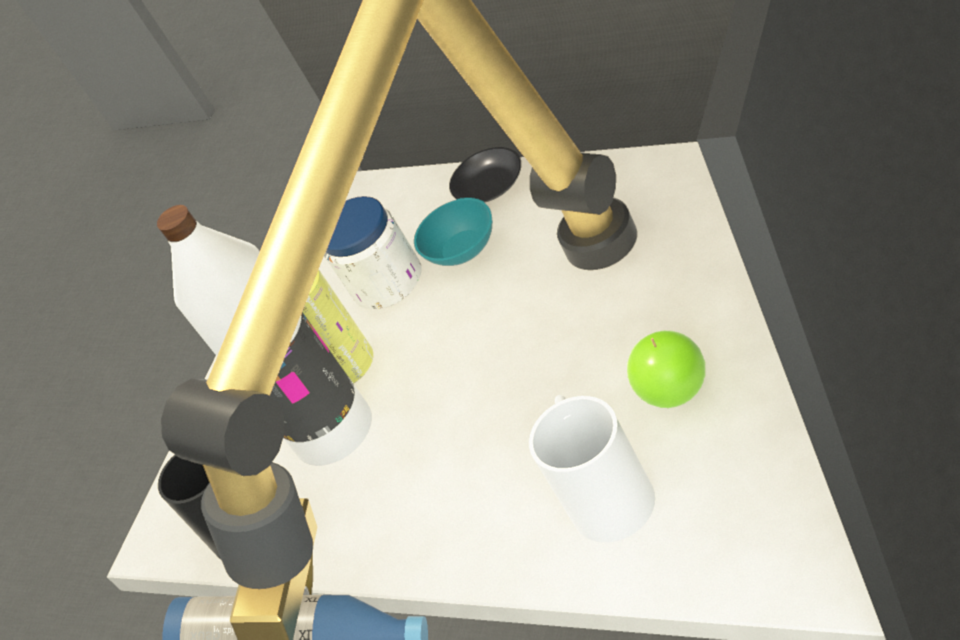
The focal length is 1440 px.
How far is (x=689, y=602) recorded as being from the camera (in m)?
1.161

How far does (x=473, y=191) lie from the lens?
160.5cm

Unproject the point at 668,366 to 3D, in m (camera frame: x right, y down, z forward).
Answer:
(0.164, 0.040, 1.254)

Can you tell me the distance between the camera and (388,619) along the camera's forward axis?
1163 millimetres

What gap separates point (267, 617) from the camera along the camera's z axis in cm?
106.9

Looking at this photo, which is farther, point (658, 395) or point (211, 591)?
point (211, 591)

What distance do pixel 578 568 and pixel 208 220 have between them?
223.5 centimetres

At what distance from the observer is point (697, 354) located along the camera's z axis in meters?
1.268

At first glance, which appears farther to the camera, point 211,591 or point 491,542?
point 211,591

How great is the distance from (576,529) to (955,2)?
1.891 feet

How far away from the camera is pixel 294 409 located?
135.8 centimetres

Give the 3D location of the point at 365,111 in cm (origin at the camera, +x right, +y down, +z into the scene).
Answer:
(-8.7, -15.9, 109.9)

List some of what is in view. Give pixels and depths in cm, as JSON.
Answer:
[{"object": "jar", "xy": [372, 255], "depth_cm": 148.2}, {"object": "mug", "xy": [598, 485], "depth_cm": 117.3}]

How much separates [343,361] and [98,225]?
7.129ft

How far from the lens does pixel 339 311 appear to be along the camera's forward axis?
1.432m

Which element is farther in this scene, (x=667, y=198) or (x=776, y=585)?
(x=667, y=198)

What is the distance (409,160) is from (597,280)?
48.7 centimetres

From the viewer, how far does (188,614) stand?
1171 millimetres
